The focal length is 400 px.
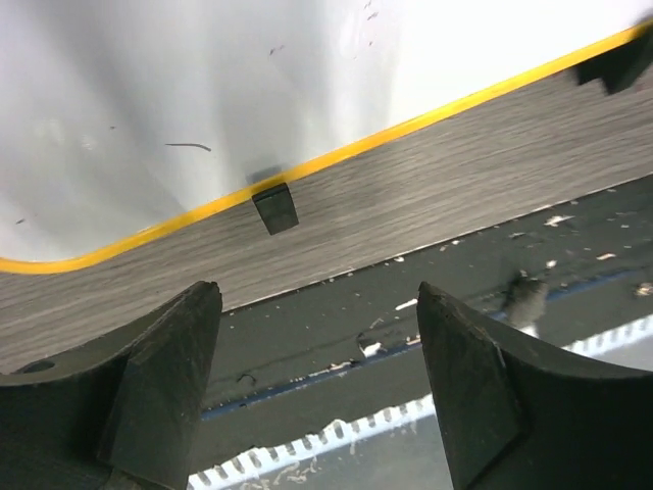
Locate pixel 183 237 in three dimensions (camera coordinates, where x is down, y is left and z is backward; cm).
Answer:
(-0.4, 6.4, -17.6)

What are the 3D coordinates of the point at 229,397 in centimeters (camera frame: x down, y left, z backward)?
(8.4, 5.5, -22.3)

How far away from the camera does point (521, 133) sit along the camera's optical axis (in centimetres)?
18.8

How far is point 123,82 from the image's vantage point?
97mm

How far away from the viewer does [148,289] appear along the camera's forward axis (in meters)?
0.184

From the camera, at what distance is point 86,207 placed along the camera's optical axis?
12.5cm

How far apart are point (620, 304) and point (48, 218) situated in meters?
0.307

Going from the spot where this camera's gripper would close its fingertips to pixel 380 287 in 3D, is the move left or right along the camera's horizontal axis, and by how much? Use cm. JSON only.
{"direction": "right", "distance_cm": 3.1}

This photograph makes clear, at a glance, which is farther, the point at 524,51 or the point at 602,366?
the point at 524,51

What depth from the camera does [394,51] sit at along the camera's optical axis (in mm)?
118

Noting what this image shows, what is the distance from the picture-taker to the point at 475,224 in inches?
8.10

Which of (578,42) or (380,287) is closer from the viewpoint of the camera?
(578,42)

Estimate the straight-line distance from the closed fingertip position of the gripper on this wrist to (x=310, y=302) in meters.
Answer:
0.058

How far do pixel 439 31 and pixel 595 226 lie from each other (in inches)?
6.53

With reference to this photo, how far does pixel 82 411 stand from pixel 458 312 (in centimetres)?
9.3

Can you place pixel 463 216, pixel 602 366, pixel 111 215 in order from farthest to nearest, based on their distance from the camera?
1. pixel 463 216
2. pixel 111 215
3. pixel 602 366

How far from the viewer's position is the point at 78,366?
2.96 inches

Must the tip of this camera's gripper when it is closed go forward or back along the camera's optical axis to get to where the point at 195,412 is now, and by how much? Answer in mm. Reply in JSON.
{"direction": "back", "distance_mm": 31}

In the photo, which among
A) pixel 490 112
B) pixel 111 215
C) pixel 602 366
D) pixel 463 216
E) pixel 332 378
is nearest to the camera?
pixel 602 366

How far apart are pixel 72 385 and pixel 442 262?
0.182 m

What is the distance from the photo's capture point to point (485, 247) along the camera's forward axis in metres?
0.214

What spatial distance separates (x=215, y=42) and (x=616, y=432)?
110mm

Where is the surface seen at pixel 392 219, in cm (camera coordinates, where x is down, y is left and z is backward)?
(-1.3, -3.1, -19.4)

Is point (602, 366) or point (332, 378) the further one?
point (332, 378)

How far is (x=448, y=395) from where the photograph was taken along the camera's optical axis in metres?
0.116

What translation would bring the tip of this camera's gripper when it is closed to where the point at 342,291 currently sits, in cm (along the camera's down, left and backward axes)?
(0.5, -1.1, -5.8)

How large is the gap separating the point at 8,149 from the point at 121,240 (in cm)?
4.9
